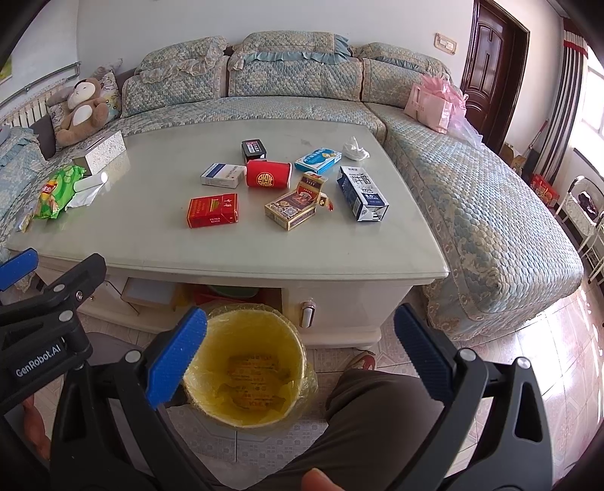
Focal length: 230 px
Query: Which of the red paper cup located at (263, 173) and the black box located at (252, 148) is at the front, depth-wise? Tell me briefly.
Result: The red paper cup, by the look of it.
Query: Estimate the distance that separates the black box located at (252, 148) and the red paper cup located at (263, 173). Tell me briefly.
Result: I'd say 15.5 centimeters.
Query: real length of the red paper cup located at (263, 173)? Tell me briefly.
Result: Best guess, 8.5 centimeters.
